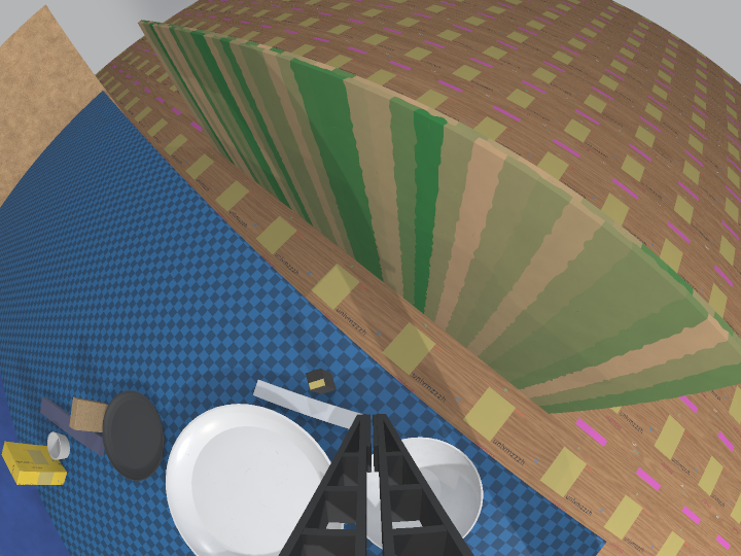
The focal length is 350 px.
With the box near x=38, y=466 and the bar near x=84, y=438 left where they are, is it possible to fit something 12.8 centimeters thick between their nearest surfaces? nope
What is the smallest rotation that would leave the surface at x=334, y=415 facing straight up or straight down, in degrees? 0
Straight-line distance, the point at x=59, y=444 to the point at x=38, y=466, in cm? 7.5
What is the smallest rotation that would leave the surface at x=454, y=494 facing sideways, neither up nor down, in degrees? 49
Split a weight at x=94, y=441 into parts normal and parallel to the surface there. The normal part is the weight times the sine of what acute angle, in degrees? 89
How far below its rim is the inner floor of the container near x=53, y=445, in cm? 2.1
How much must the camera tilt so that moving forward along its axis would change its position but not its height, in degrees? 66
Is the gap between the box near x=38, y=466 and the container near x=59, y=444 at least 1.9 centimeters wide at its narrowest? nope
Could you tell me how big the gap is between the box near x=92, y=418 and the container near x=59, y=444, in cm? 10.4
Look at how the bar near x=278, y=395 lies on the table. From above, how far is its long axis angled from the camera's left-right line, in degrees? 16
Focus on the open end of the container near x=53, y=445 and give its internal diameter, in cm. 4.8
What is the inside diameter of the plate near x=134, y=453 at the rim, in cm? 14.2
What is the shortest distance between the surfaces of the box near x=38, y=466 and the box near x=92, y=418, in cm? 14.8
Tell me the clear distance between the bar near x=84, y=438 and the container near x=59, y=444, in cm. 1.1
